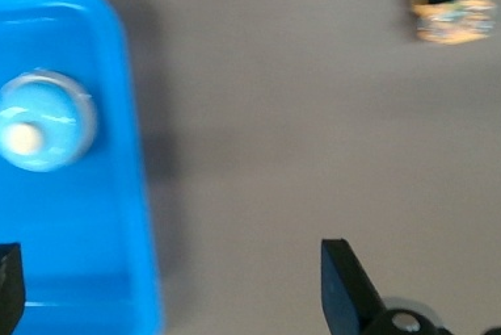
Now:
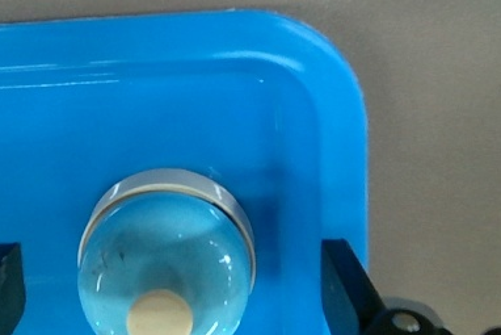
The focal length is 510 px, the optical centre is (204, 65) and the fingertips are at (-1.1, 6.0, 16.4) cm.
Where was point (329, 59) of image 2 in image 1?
[99, 7]
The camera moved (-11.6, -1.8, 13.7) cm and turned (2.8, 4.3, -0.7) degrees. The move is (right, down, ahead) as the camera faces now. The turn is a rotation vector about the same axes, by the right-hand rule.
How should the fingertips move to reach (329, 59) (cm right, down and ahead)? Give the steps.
In image 1: (99, 7)
Lens distortion: small
Without the rotation = (99, 7) rotated by (-2.8, -4.3, 0.7) degrees = (60, 30)
Parallax in x = 60 − 329 = -269 px
Pixels from centre = 60 − 204 = -144 px
Depth = (focal length × move right − pixels from centre × move ahead) / parallax = (510 × (-11.6) − (-144) × 13.7) / (-269) = (-5916 − (-1972.8)) / (-269) = -3943.2 / (-269) = 14.7 cm
Right of the camera = (x − centre x) × depth / focal length = (329 − 204) × 14.7 / 510 = 3.6 cm
Down from the camera = (y − centre y) × depth / focal length = (59 − 65) × 14.7 / 510 = -0.2 cm
From the fingertips = (right, down, depth) − fingertips = (3.6, -0.2, 14.7) − (-1.1, 6.0, 16.4) = (4.7, -6.2, -1.7) cm
Is that point where the fingertips would close? no
